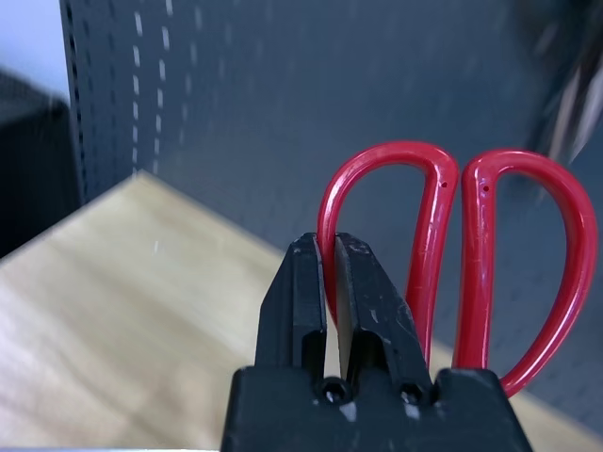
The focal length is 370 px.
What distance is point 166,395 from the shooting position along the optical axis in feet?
0.76

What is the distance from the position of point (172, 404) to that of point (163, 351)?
3.5 centimetres

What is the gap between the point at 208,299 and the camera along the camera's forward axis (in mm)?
287

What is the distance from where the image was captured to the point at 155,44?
0.869 ft

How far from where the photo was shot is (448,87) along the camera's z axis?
208mm

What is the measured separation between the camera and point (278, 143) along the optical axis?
10.59 inches

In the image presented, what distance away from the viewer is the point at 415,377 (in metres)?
0.07

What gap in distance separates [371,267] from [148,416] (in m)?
0.19

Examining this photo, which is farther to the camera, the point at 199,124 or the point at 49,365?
the point at 199,124

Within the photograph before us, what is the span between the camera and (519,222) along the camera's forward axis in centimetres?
23.3

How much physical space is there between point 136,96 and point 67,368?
0.20 m

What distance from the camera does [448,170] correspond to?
0.12 m

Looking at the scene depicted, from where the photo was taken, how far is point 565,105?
18.0 centimetres

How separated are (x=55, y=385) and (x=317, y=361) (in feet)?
0.69

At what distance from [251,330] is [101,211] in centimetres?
16.1

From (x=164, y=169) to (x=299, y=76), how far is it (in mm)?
155

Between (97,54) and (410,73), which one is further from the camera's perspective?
(97,54)

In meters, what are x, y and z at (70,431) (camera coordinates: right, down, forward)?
(-0.126, 0.113, 0.203)

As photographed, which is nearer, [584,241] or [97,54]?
[584,241]

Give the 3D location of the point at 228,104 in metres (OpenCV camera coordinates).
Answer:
(-0.051, -0.088, 0.268)

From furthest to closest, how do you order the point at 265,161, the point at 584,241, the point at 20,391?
the point at 265,161 > the point at 20,391 > the point at 584,241

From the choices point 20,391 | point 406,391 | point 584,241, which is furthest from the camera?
point 20,391

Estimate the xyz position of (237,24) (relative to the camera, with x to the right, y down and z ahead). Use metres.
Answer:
(-0.039, -0.128, 0.235)
